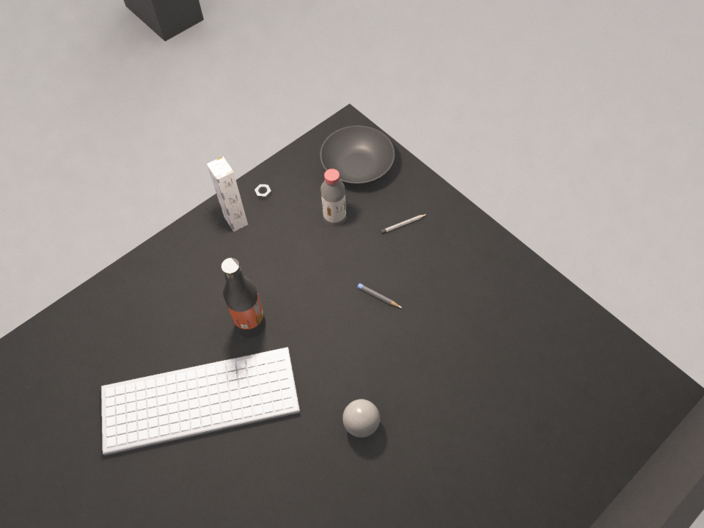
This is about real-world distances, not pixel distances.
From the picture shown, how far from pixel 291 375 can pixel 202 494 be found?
25.8cm

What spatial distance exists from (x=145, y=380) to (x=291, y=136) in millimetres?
1679

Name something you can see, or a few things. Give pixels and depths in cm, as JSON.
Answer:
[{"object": "box", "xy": [227, 193], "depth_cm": 129.6}, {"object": "pencil", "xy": [378, 295], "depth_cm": 130.9}]

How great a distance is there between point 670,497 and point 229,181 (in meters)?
0.915

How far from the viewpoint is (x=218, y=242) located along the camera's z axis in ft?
4.569

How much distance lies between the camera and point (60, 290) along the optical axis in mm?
2355

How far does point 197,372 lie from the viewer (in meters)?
1.223

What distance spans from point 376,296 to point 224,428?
0.391 meters

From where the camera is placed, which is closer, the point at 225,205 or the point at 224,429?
the point at 224,429

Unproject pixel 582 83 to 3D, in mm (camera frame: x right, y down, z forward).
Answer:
(1016, -797, 2843)

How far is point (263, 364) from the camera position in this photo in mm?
1232

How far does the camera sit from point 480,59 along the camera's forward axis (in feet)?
9.610

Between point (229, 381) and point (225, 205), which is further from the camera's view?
point (225, 205)

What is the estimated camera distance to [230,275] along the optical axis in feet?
3.583

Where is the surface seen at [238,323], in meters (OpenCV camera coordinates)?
(-0.215, 0.112, 1.224)

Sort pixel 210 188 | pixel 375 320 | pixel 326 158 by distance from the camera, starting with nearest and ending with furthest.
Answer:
pixel 375 320
pixel 326 158
pixel 210 188

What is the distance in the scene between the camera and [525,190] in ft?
8.368

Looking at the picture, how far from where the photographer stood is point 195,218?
4.679 ft
